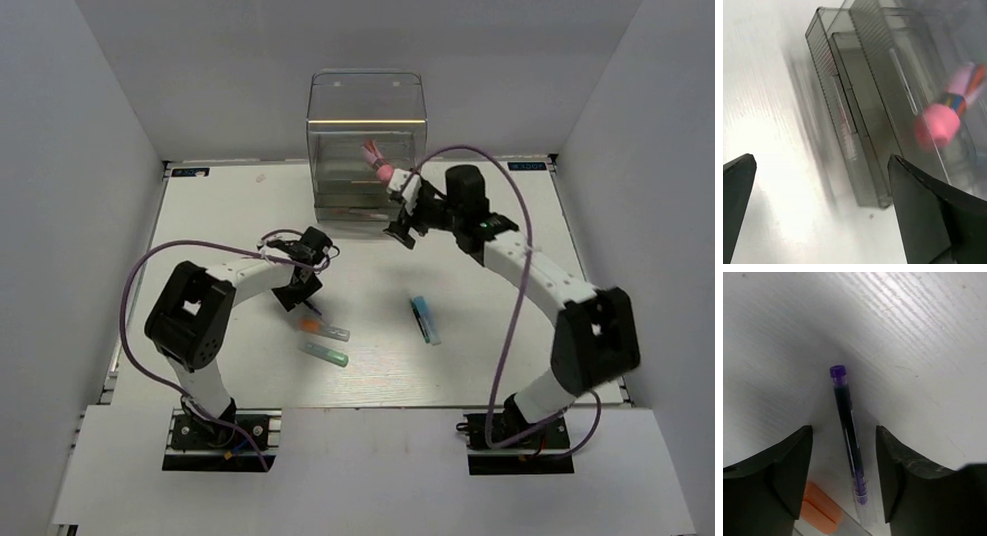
(1) Compared with the jaws, is the pink stubby cylinder located at (x=937, y=122) on the left or the right?
a. left b. right
Solution: b
(2) From this vantage point, how far off is the pink stubby cylinder located at (x=937, y=122)?
a. 25.4 cm b. 12.8 cm
Solution: a
